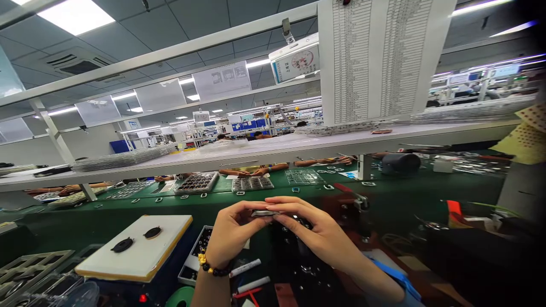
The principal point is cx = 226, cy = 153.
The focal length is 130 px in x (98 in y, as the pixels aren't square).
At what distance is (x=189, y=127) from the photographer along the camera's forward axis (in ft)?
11.85

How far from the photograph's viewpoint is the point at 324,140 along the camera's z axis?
399 mm

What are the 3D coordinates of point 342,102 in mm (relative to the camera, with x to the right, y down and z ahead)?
(247, -144, 284)

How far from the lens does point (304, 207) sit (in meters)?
0.21

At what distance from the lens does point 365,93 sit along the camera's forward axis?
27.4 cm

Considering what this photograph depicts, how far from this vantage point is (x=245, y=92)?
29.65 inches

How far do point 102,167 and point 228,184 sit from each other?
30.89 inches

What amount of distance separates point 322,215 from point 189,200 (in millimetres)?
816

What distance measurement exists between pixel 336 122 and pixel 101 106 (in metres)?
1.24

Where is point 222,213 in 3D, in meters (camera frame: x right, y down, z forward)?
(-0.007, 0.141, 0.235)

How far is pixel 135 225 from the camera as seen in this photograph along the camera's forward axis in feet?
1.55

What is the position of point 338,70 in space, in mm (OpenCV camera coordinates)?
(224, -219, 265)

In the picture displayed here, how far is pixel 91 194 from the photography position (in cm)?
116.4

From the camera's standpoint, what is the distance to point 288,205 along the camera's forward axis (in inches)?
8.39

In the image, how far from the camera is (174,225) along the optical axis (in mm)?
447
